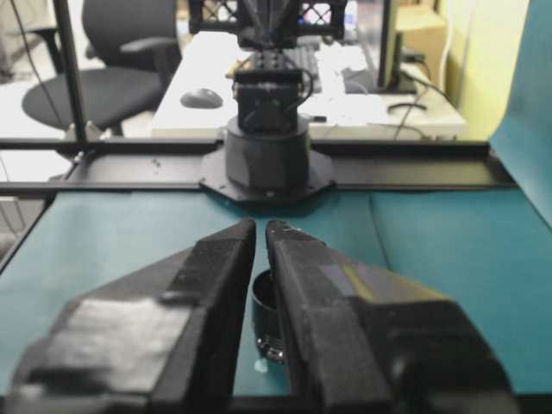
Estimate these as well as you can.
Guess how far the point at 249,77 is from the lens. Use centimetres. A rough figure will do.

65

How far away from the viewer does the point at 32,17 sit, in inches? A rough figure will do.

107

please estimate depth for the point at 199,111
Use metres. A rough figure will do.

1.19

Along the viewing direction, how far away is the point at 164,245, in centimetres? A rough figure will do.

67

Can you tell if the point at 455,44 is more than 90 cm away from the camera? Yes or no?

Yes

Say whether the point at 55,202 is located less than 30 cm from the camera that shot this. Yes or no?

No

